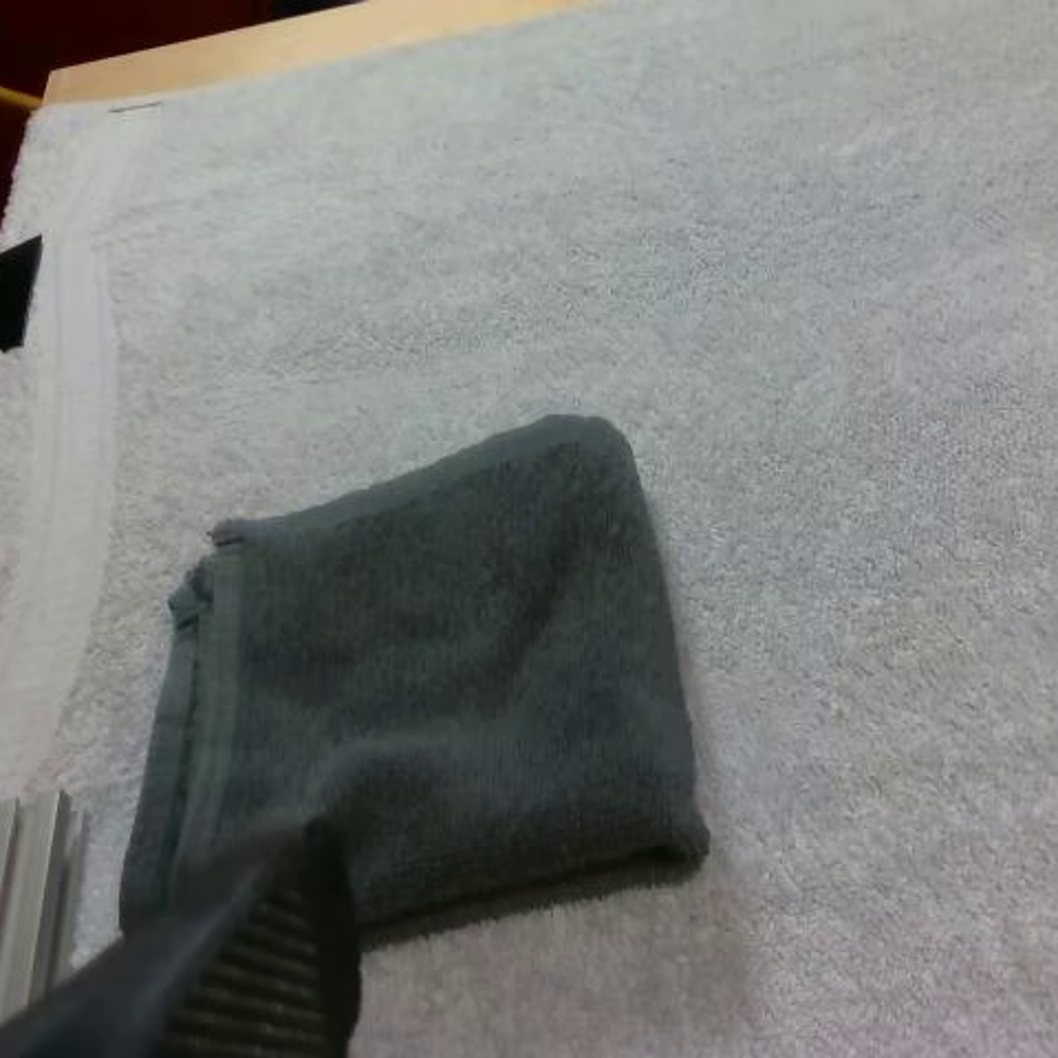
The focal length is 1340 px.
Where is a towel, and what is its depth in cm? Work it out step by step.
Position in the image: (426, 660)
Endpoints: (153, 739), (674, 635)
Size in pixels = √((674 - 153)² + (739 - 635)²) = 531 px
Real size ≈ 14.7 cm
Depth = focal length · real size / size in pixels = 1340 · 14.7 / 531 = 37.1 cm
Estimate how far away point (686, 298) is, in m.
0.499
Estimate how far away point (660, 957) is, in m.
0.337
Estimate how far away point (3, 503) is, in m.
0.478
